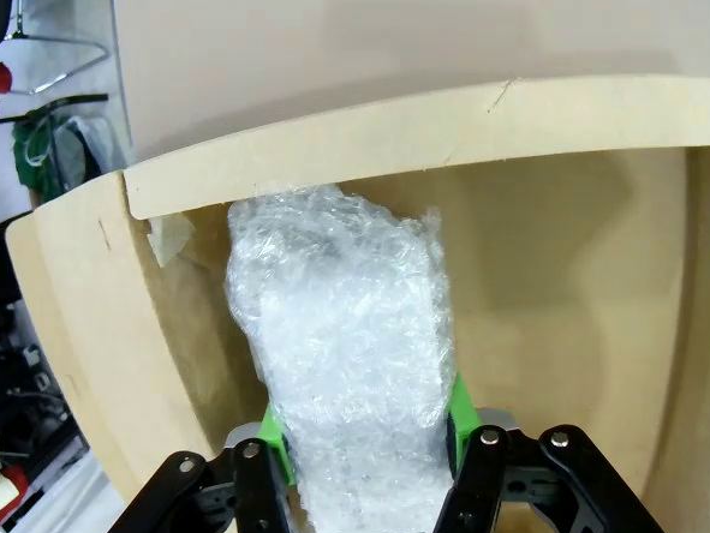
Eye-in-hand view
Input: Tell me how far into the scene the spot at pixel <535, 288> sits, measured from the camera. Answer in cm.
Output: 17.3
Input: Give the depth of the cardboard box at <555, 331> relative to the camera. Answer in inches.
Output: 6.9
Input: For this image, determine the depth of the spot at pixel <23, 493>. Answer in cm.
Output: 82.2
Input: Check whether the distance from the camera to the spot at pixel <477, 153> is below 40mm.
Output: No
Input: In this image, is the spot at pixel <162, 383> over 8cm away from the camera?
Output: Yes
